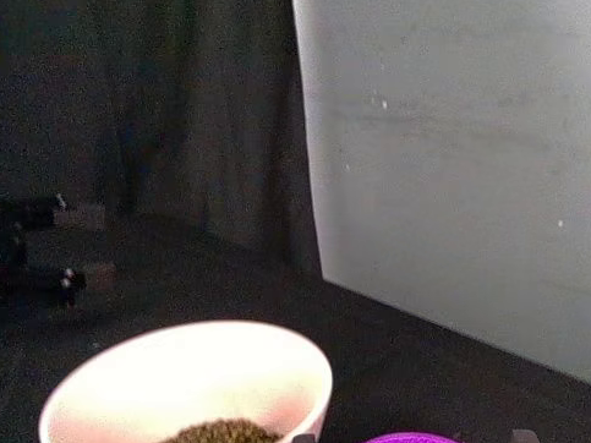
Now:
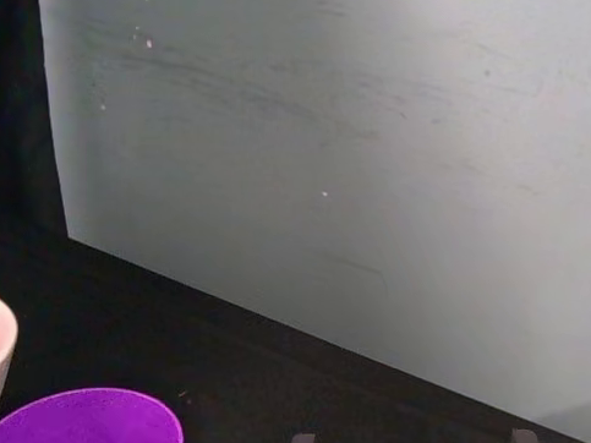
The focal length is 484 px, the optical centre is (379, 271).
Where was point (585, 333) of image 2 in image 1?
out of view
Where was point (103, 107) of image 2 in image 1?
[348, 165]
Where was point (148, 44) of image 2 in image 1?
[384, 105]
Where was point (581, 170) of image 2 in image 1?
out of view
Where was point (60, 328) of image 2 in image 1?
[341, 365]
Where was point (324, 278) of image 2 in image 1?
[565, 311]
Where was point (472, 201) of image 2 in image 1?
out of view
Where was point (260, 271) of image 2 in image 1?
[494, 305]
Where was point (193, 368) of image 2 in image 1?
[460, 408]
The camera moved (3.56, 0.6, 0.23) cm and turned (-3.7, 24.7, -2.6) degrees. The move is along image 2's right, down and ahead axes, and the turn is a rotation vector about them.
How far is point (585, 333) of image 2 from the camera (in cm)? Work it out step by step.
Same point in image 1: out of view, so can't triangulate
Estimated depth: about 64.5 cm
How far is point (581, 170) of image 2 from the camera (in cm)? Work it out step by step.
Same point in image 1: out of view, so can't triangulate
Estimated depth: about 58.6 cm
